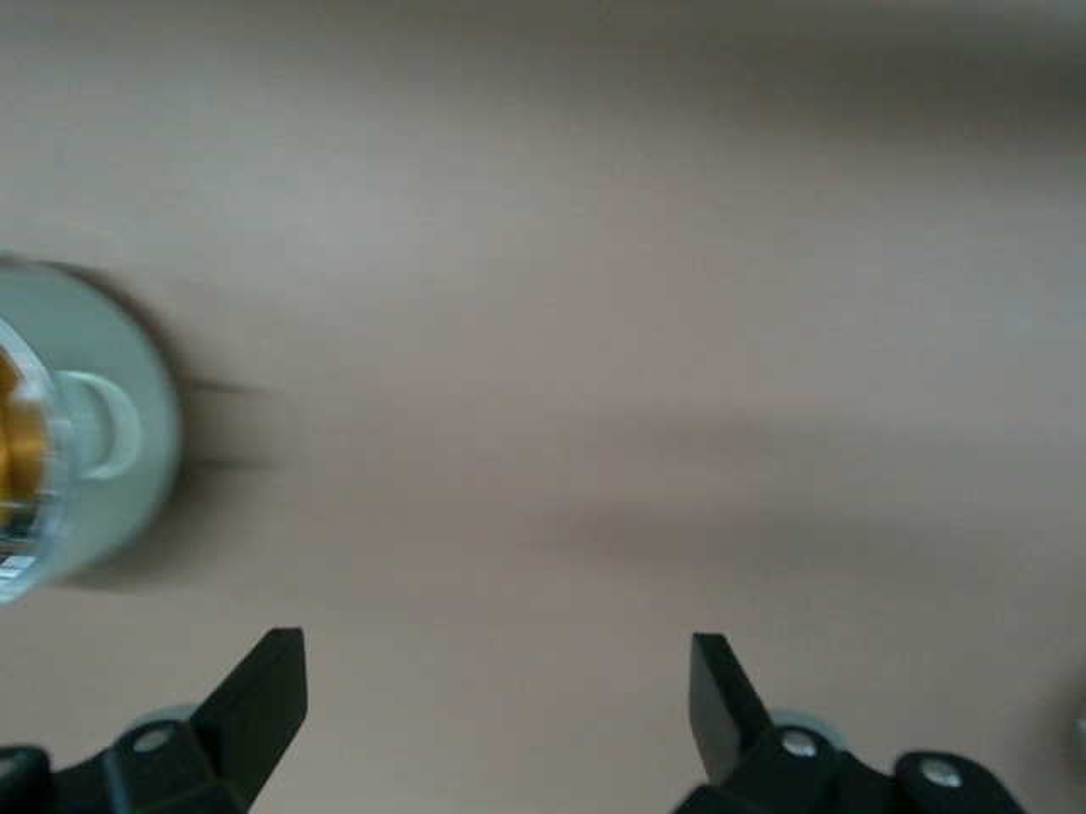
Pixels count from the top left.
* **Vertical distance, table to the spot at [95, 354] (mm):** 84
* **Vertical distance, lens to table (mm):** 525
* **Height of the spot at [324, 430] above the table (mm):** 0
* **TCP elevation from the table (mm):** 374
